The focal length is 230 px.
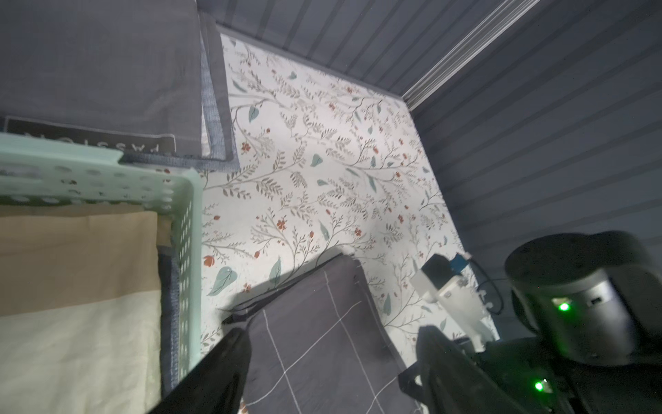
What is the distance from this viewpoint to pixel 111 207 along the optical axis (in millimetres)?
190

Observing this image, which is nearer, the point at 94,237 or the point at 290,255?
the point at 94,237

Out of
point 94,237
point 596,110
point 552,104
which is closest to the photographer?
point 94,237

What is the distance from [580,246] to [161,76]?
1.329 feet

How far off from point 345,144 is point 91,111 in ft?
1.135

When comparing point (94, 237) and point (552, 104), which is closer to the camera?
point (94, 237)

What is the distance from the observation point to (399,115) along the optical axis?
62.8cm

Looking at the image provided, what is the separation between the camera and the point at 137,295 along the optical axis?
165 millimetres

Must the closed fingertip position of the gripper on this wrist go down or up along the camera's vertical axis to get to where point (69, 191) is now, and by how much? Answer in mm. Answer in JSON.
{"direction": "up", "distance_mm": 61}

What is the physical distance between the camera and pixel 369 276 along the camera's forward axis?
36.8cm

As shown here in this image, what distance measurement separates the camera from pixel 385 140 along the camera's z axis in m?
0.542

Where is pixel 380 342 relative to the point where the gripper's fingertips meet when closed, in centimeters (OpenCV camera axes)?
(7.1, 13.1, 23.5)

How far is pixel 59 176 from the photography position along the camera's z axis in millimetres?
162

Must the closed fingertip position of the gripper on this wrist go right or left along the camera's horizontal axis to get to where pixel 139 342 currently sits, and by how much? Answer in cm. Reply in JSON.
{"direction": "left", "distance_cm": 13.0}

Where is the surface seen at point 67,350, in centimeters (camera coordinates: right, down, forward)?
(-16.3, 8.3, 14.3)

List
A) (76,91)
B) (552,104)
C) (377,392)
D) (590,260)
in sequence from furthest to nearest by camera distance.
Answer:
1. (552,104)
2. (377,392)
3. (76,91)
4. (590,260)

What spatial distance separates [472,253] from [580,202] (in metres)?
0.236

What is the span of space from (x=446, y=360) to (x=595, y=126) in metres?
0.623

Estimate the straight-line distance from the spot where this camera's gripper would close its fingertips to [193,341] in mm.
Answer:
116

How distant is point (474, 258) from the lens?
2.032 ft

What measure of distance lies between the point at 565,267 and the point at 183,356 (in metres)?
0.260

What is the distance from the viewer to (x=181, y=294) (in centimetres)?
19.2

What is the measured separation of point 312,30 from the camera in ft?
1.488

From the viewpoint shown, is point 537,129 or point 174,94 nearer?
point 174,94

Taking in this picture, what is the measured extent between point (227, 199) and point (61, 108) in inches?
6.10

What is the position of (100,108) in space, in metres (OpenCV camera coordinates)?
(-0.221, -0.088, 0.221)

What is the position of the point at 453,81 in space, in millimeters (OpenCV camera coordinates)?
(338, -320, 636)
